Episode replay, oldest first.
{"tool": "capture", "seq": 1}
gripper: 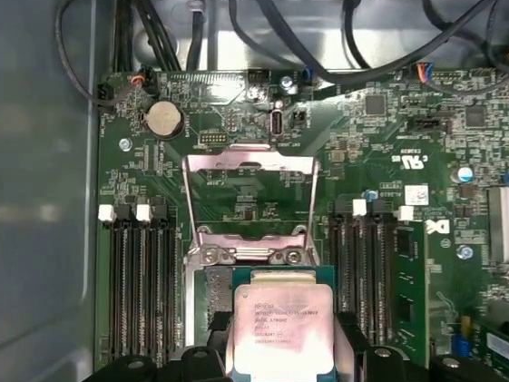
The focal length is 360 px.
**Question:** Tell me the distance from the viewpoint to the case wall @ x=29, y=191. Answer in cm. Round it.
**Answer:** 16

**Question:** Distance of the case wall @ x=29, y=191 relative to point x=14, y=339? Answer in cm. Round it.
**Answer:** 6

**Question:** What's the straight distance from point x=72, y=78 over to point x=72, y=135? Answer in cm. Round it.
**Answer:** 3

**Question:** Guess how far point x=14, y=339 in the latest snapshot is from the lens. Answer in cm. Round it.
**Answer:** 15

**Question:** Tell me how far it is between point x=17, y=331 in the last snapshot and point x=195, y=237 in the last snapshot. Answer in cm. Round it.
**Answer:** 9

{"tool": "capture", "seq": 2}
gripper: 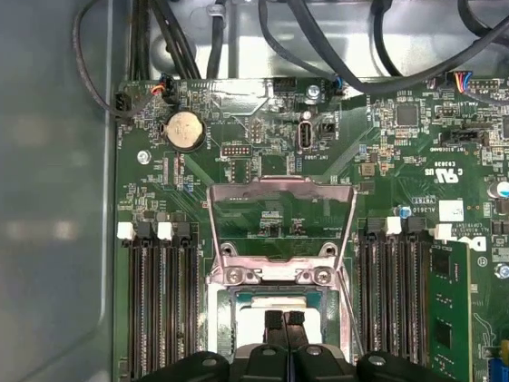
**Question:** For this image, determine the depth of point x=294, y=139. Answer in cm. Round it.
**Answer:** 20

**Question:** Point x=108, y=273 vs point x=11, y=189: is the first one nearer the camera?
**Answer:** No

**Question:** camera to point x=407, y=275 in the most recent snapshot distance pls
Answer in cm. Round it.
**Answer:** 19

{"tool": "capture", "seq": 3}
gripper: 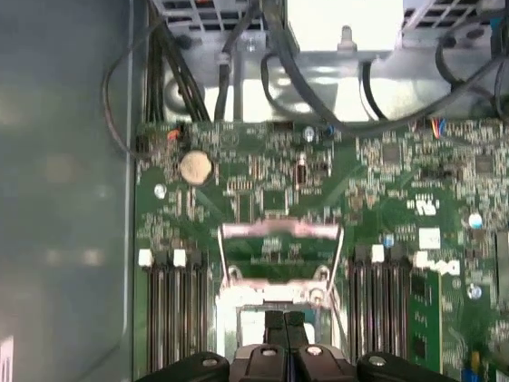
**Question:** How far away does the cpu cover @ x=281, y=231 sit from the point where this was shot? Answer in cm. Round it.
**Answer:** 22

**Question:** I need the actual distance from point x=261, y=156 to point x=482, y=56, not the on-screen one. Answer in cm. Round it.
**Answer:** 17

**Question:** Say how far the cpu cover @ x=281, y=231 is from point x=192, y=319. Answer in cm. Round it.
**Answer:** 8

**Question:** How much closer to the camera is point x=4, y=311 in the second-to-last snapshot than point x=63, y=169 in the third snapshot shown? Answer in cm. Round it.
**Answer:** 3

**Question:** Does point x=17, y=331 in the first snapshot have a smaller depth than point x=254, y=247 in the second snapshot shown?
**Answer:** Yes

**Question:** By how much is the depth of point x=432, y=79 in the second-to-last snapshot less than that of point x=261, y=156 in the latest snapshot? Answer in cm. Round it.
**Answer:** 3

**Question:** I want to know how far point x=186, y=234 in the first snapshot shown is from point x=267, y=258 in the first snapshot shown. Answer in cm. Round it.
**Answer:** 5

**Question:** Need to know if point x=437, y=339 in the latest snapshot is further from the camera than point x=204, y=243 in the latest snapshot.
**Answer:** No

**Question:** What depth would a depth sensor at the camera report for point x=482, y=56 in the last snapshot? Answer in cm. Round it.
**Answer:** 24

